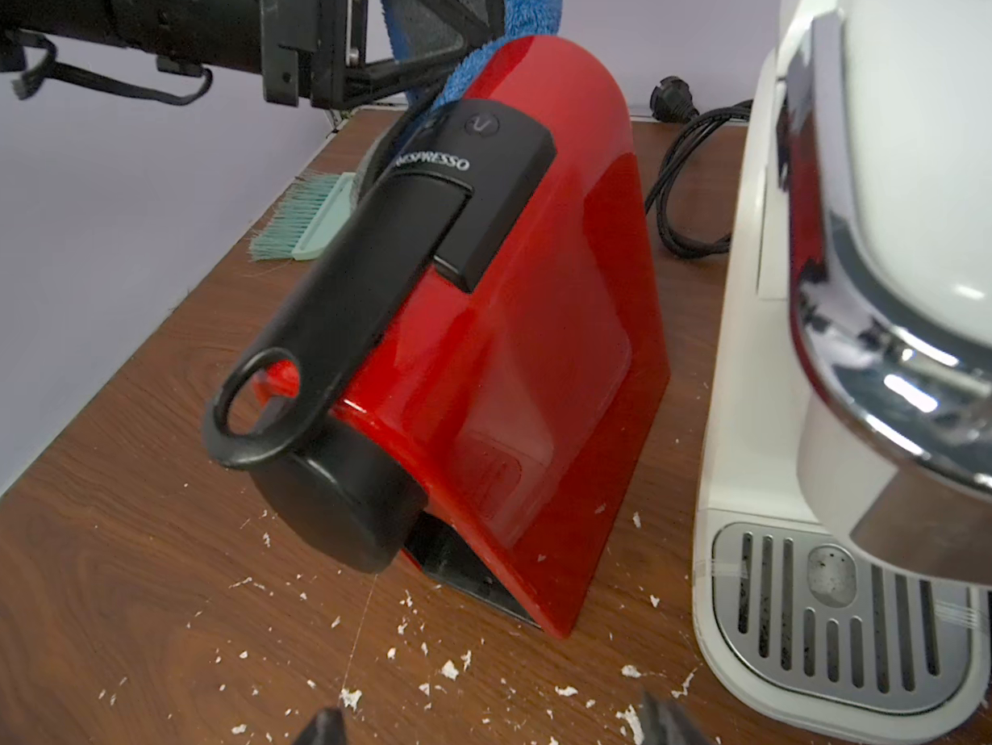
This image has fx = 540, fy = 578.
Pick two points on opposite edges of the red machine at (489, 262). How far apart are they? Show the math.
Actual size ≈ 21.1 cm
Edge pixels: (370, 570), (574, 45)
Size in the image = √((574 - 370)² + (570 - 45)²) = 563 px
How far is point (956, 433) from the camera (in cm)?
8.2
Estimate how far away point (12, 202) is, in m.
0.50
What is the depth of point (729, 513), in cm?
27.8
